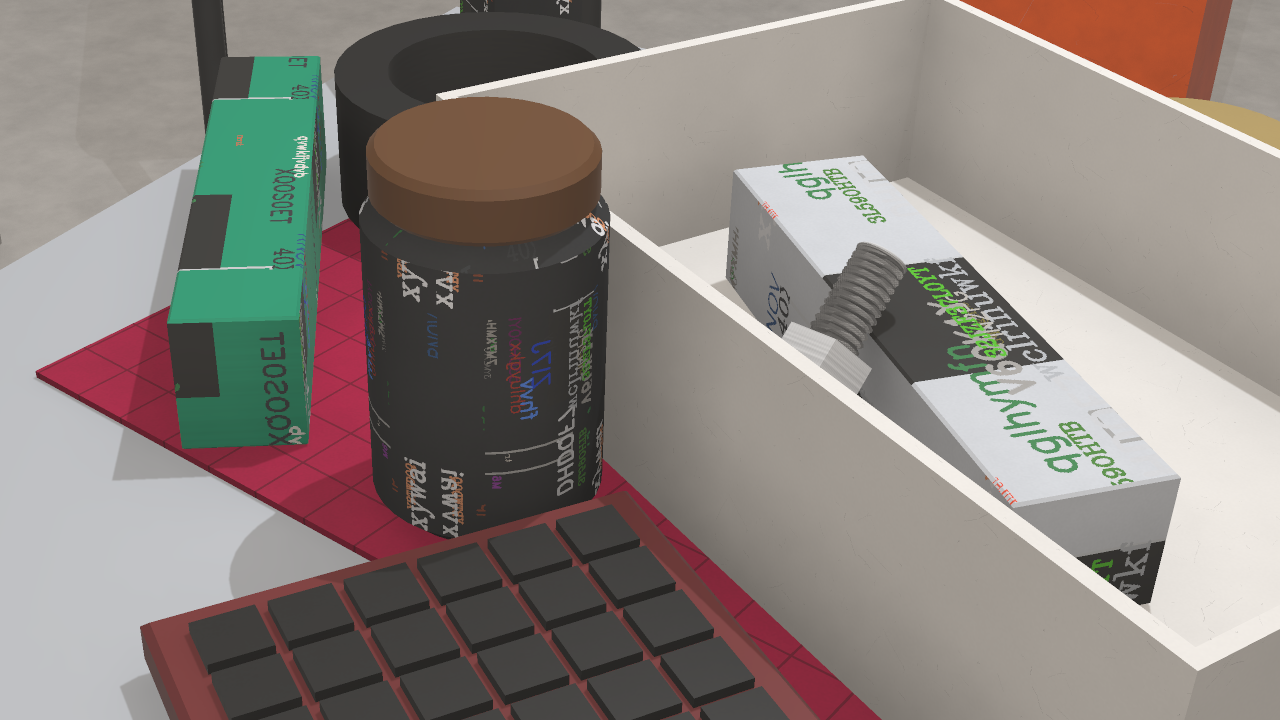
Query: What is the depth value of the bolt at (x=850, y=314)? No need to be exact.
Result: I'd estimate 19 in.
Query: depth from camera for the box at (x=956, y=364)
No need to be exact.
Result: The box at (x=956, y=364) sits about 18 in away.
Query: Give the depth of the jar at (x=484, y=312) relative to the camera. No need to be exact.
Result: 17 in, roughly.
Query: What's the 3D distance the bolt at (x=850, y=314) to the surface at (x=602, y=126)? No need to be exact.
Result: Looks like 5 in.
